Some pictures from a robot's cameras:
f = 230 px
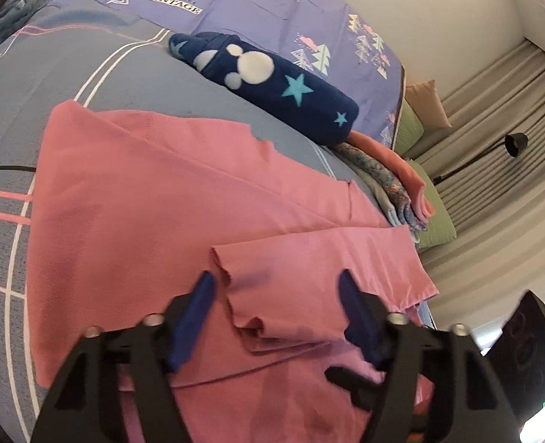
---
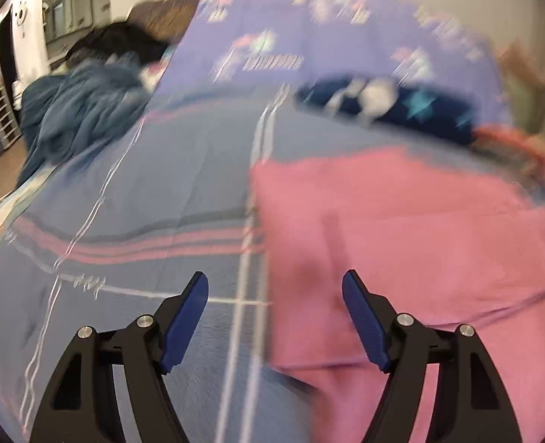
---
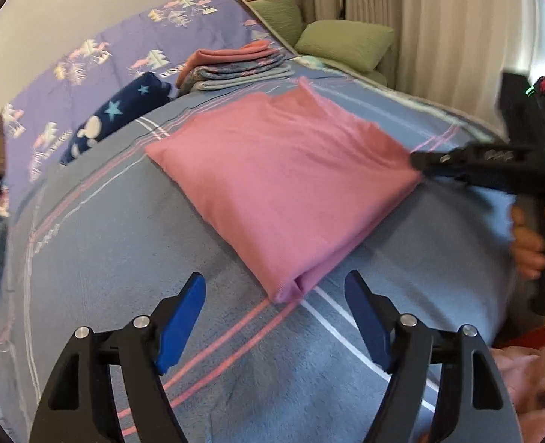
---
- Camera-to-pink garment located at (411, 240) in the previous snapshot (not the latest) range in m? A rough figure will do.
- about 0.14 m
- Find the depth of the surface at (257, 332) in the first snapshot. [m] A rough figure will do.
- about 0.12 m
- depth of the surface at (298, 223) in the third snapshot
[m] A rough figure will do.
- about 0.15 m
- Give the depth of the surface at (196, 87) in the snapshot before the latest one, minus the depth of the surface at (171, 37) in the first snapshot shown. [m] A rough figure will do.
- 0.17 m
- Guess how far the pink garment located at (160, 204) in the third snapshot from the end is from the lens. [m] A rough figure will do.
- about 0.12 m
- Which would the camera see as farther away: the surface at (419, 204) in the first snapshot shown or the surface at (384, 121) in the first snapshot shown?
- the surface at (384, 121) in the first snapshot shown
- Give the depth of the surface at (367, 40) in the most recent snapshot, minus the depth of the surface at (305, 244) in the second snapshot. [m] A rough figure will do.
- 0.61 m
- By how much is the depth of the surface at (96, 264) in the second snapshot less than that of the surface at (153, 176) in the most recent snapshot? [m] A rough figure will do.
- 0.04 m
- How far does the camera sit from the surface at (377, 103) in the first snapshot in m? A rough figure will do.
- about 0.90 m
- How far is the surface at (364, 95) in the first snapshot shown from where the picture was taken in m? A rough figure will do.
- about 0.84 m
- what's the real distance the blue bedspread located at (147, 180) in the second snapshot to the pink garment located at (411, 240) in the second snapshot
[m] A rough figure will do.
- about 0.31 m
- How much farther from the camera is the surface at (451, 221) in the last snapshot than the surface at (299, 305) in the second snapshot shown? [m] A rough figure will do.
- 0.05 m
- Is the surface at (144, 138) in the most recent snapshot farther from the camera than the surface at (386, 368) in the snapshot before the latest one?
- yep
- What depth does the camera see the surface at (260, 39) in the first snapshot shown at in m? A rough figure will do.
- about 0.51 m
